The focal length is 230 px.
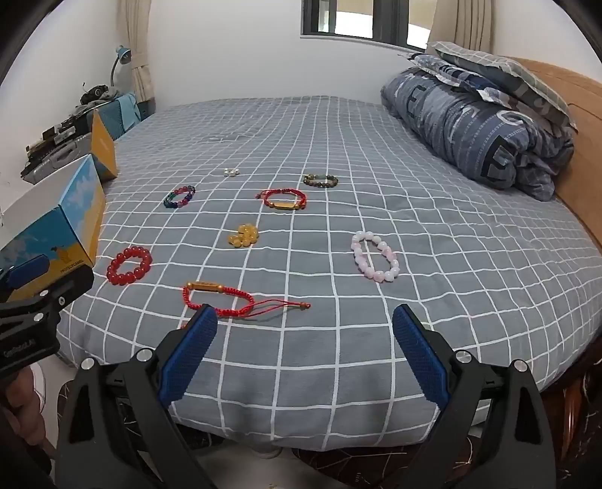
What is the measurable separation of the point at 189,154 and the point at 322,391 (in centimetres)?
66.3

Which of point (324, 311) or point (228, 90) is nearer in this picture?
point (324, 311)

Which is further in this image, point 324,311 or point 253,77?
point 253,77

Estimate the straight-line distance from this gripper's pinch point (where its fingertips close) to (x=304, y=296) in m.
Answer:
0.10

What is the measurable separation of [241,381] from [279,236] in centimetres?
18.5

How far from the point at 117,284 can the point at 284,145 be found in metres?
0.55

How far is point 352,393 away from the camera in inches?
6.18

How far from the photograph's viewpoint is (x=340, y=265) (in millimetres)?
267

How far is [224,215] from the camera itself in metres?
0.33

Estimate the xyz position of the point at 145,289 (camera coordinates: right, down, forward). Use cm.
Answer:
(-18.5, 5.1, 21.4)

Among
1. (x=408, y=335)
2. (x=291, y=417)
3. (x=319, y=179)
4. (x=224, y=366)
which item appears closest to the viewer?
(x=408, y=335)

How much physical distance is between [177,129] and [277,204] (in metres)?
0.86

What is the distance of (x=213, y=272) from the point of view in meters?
0.24

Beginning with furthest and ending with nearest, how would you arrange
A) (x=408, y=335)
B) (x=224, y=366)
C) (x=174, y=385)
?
(x=224, y=366), (x=408, y=335), (x=174, y=385)

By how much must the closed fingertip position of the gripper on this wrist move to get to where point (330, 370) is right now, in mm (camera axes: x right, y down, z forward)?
(18, 67, 42)

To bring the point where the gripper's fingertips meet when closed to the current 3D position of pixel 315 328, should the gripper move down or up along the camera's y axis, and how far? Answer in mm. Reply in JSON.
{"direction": "down", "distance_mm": 38}

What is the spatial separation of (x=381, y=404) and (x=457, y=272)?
0.640 feet

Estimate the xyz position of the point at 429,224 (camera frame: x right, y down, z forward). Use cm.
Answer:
(19.4, -3.2, 33.1)

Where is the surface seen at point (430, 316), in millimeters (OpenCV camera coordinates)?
(128, 73, 208)

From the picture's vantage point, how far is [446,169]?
1.852ft

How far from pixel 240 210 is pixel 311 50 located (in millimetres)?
1144

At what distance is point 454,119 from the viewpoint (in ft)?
1.65

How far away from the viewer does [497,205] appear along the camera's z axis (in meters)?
0.38

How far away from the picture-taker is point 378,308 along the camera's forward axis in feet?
0.70

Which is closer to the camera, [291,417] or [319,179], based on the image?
[291,417]

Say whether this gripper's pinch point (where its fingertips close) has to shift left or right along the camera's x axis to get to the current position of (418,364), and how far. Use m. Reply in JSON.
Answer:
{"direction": "right", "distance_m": 0.045}

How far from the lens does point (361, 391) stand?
0.16 metres
